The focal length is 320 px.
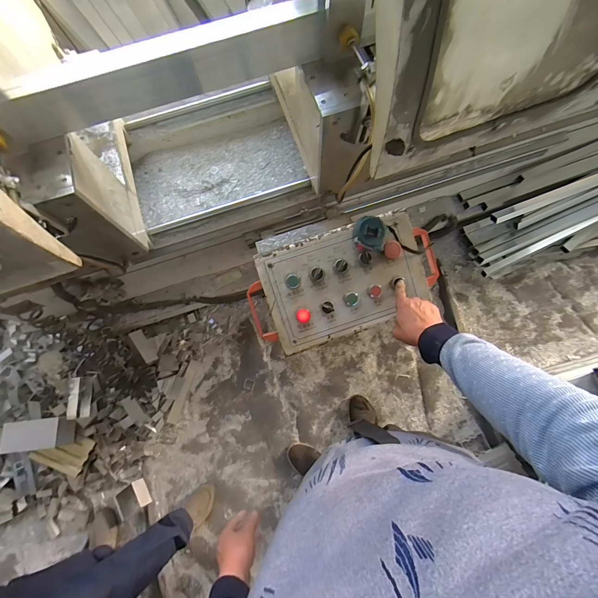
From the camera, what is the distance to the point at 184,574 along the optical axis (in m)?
1.146

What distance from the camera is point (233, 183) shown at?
1.150 metres

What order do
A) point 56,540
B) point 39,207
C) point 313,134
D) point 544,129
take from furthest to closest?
point 56,540 → point 544,129 → point 313,134 → point 39,207

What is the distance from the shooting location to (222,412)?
1.329m

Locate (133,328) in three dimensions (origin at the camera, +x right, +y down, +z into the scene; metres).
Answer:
(-0.673, 0.121, 1.286)

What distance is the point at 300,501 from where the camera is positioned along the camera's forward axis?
1.054 ft

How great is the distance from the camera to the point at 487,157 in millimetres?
1139

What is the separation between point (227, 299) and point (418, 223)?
2.808 feet

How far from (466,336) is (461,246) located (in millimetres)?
1075

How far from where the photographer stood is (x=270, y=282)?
67.2 centimetres

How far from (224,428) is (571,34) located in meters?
1.427

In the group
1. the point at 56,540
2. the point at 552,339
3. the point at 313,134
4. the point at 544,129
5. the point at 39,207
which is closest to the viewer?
the point at 39,207

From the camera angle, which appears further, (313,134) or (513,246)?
(513,246)

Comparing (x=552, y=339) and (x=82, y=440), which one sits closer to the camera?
(x=82, y=440)

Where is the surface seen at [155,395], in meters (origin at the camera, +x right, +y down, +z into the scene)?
(-0.578, 0.391, 1.279)

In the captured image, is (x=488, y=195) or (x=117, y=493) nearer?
(x=117, y=493)

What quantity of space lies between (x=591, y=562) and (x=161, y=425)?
137.9cm

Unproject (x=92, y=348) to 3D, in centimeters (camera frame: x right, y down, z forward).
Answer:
(-76.1, 18.3, 116.7)

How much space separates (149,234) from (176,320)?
48.7cm

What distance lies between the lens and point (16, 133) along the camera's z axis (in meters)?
0.725

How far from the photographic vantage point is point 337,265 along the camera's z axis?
26.28 inches

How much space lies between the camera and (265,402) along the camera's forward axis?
1.324 meters

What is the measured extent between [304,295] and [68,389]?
3.398 feet
